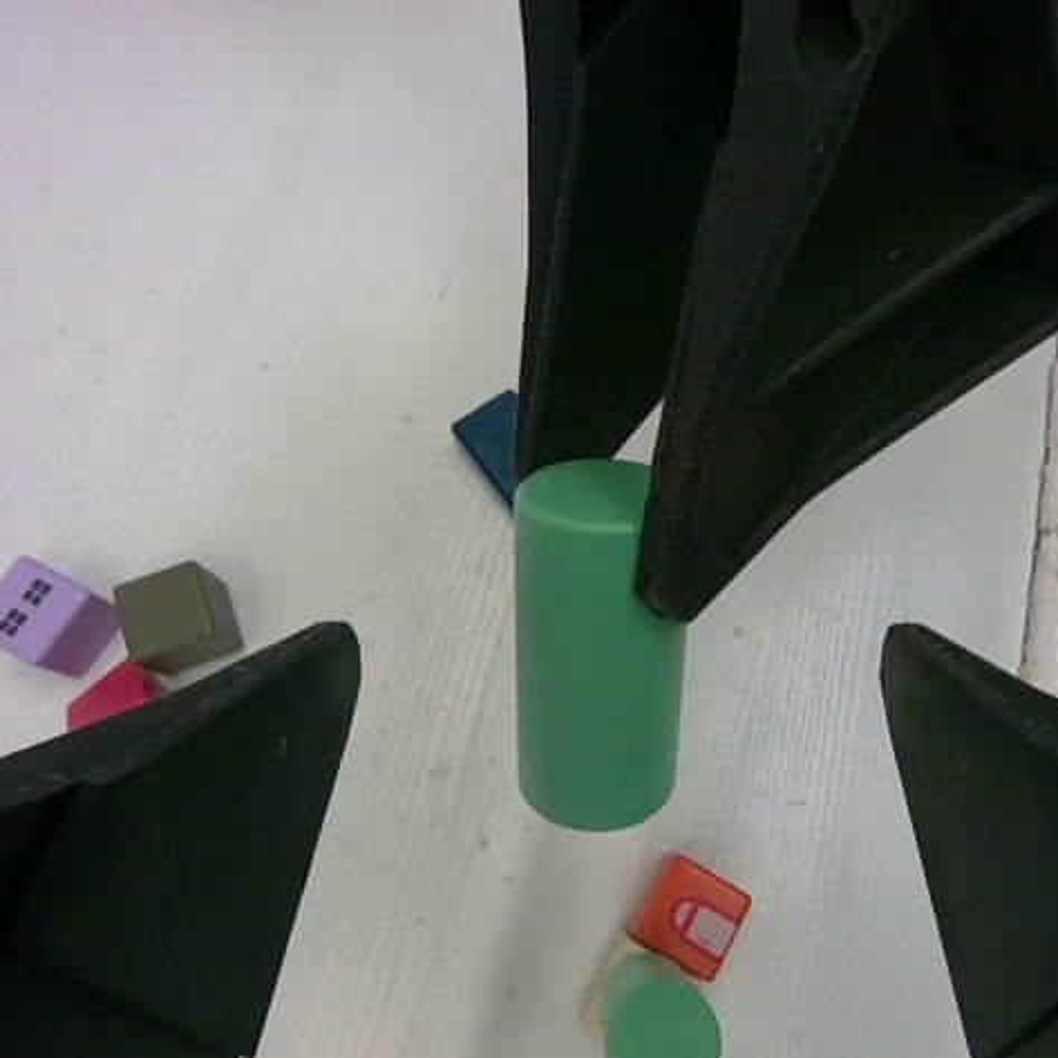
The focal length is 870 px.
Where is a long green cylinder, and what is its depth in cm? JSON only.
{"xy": [593, 649], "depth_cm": 14.0}
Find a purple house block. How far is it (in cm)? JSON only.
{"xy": [34, 616], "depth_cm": 29.3}
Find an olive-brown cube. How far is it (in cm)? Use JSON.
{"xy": [175, 616], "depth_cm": 29.8}
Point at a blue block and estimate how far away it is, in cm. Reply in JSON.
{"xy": [488, 444], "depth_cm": 34.3}
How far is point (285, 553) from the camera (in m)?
0.34
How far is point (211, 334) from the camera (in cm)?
36.5
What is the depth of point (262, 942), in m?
0.09
